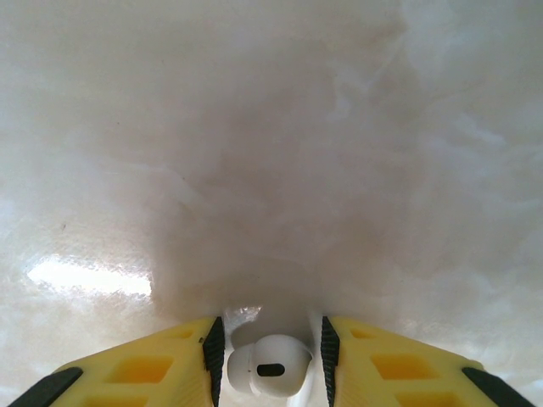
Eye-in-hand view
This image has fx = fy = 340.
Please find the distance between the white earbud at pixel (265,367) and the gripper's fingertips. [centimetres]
Approximately 1.0 centimetres
